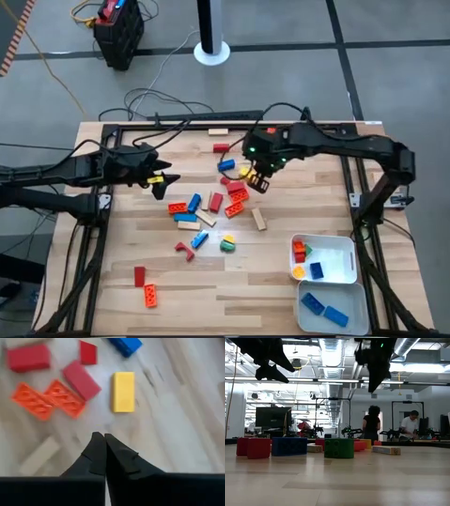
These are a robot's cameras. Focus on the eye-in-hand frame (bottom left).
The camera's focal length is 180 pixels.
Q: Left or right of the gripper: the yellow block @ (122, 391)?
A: right
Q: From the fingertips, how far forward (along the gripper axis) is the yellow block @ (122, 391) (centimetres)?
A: 16.2
